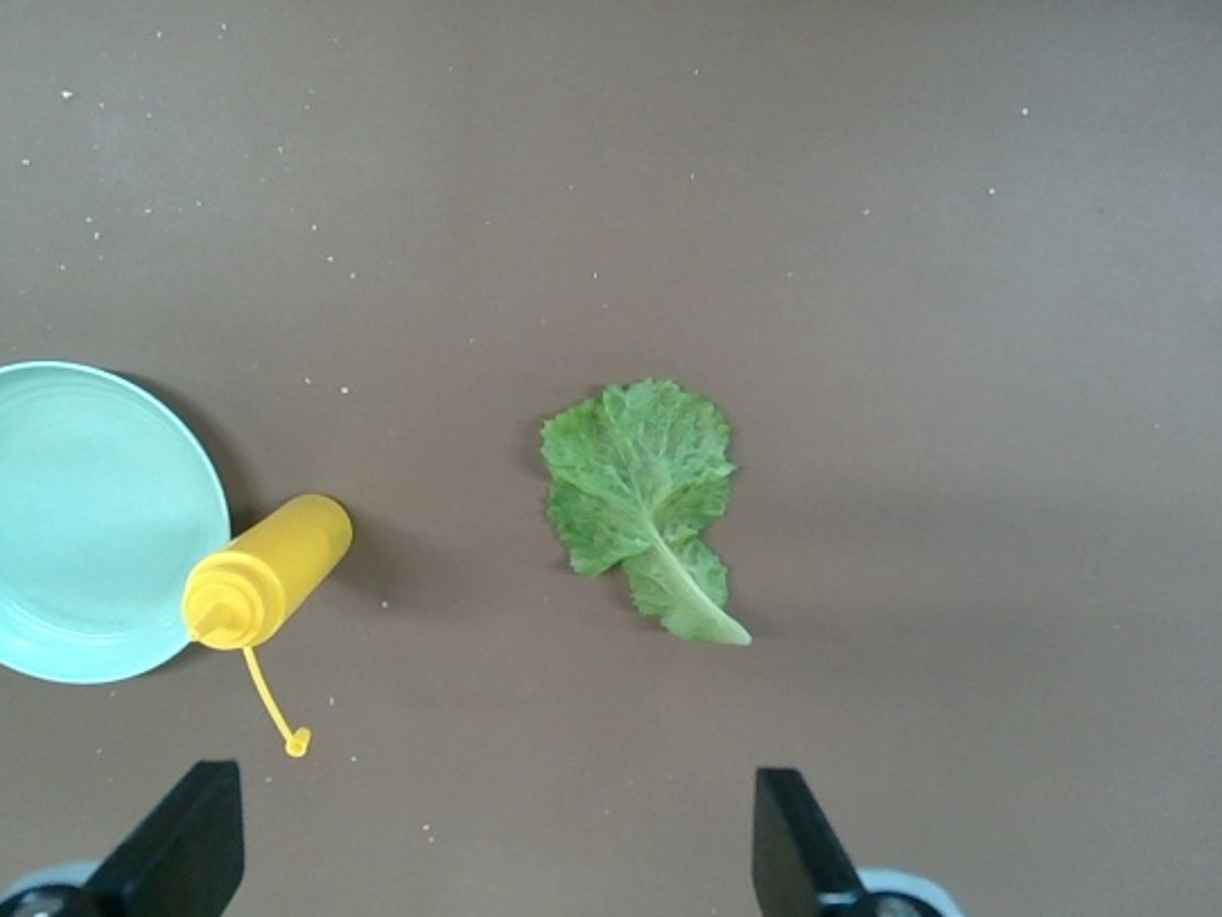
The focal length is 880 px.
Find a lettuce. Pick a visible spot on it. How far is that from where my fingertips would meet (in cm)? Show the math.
Where the fingertips would meet: at (506, 787), depth ≈ 16.4 cm
Lettuce: at (640, 466), depth ≈ 51.6 cm
Forward = object depth - fingertip depth = 51.6 - 16.4 = 35.2 cm
Right of the fingertips ≈ 5.6 cm
Down from the fingertips ≈ -6.1 cm
Total distance = √(forward² + right² + down²) = √(35.2² + 5.6² + (-6.1)²) = 36.2 cm
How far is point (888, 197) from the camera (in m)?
0.50
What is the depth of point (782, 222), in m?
0.50
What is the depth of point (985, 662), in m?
0.55
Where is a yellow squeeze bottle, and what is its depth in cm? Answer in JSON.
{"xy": [245, 590], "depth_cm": 39.2}
